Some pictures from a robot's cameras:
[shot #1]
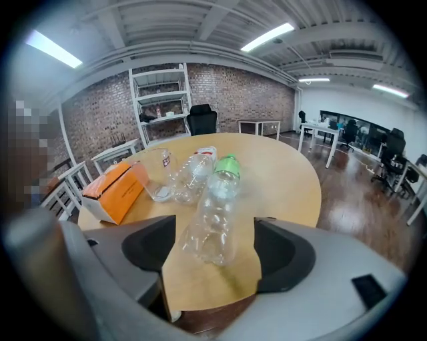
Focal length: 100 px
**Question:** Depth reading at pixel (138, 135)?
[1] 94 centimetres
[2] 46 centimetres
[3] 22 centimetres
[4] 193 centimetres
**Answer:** 4

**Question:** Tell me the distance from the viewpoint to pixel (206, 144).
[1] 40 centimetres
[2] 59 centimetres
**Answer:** 2

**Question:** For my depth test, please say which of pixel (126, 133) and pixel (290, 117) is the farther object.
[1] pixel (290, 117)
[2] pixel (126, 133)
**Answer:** 1

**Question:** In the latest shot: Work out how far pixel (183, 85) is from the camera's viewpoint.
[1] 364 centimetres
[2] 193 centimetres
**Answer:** 2

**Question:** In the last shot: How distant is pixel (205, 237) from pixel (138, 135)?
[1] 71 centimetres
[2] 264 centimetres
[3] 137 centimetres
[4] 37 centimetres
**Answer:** 2

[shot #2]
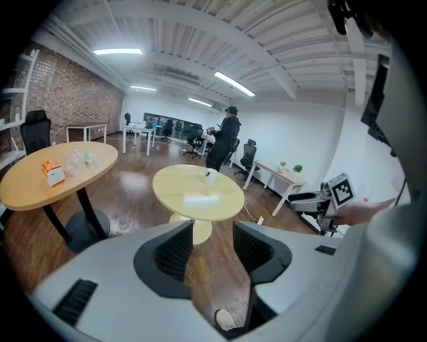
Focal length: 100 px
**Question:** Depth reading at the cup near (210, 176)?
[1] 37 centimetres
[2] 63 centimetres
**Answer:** 2

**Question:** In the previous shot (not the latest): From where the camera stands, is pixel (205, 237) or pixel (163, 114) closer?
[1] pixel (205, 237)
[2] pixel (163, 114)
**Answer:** 1

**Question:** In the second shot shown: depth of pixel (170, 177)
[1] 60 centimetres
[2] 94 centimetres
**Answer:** 1

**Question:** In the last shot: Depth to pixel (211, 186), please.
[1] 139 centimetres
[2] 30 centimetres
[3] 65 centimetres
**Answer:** 3

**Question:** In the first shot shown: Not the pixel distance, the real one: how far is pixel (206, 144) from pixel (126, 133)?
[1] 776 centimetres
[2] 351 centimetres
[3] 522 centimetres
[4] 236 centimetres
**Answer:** 4

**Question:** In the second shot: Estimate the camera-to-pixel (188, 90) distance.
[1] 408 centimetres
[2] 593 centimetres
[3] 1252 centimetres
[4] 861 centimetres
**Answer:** 1

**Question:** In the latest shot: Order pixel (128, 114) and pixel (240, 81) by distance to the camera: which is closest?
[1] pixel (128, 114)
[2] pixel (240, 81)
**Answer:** 2

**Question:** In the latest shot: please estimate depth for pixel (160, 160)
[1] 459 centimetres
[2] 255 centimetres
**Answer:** 2

